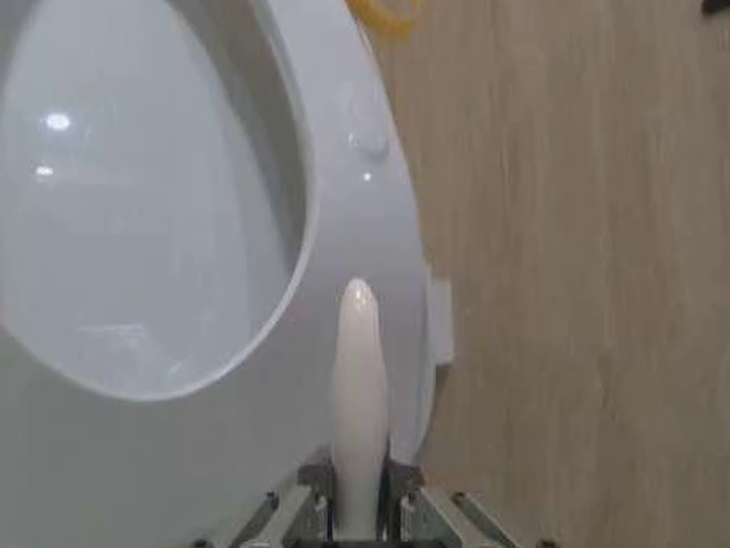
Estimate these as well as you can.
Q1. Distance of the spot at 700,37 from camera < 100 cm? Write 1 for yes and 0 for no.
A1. 1

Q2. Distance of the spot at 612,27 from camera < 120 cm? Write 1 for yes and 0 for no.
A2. 1

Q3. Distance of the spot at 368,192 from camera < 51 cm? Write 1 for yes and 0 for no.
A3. 1

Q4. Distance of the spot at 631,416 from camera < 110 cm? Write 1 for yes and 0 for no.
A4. 1

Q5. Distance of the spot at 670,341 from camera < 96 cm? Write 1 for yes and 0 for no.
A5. 1

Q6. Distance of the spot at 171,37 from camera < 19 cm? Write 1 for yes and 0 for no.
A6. 0

